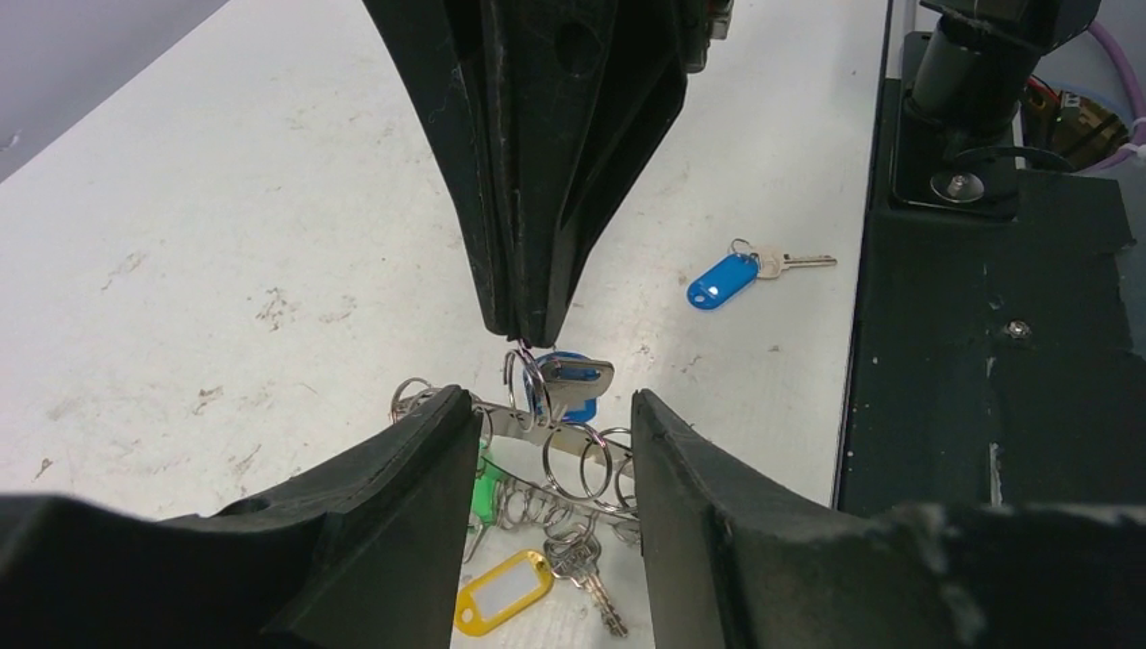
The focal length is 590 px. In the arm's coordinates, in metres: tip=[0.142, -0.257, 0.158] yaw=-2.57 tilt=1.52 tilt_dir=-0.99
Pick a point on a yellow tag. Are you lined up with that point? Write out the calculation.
Yellow tag: pixel (515, 584)
Spot straight below the gripper: (595, 561)
Offset right in the picture ≈ -0.037 m
Offset up in the picture ≈ -0.009 m
Picture right, in the arm's axes = (cos(yaw), sin(yaw)) = (cos(-2.57), sin(-2.57)) = (-0.841, -0.541)
Picture up, in the arm's axes = (-sin(yaw), cos(yaw)) = (0.541, -0.841)
Move = offset right * picture right + offset up * picture up = -0.037 * (-0.841, -0.541) + (-0.009) * (0.541, -0.841) = (0.026, 0.028) m
New position = tip + move = (0.142, -0.257) + (0.026, 0.028) = (0.168, -0.229) m
Distance to move = sqrt(0.026^2 + 0.028^2) = 0.038 m
Lined up (within 0.02 m)? 0.038 >= 0.02, so no
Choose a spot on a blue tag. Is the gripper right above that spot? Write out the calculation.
Blue tag: pixel (730, 276)
Spot straight below the gripper: (595, 561)
Offset right in the picture ≈ 0.083 m
Offset up in the picture ≈ 0.159 m
Picture right, in the arm's axes = (cos(yaw), sin(yaw)) = (cos(-2.57), sin(-2.57)) = (-0.841, -0.541)
Picture up, in the arm's axes = (-sin(yaw), cos(yaw)) = (0.541, -0.841)
Move = offset right * picture right + offset up * picture up = 0.083 * (-0.841, -0.541) + 0.159 * (0.541, -0.841) = (0.016, -0.179) m
New position = tip + move = (0.142, -0.257) + (0.016, -0.179) = (0.158, -0.436) m
Distance to move = sqrt(0.016^2 + (-0.179)^2) = 0.180 m
Lined up (within 0.02 m)? 0.180 >= 0.02, so no
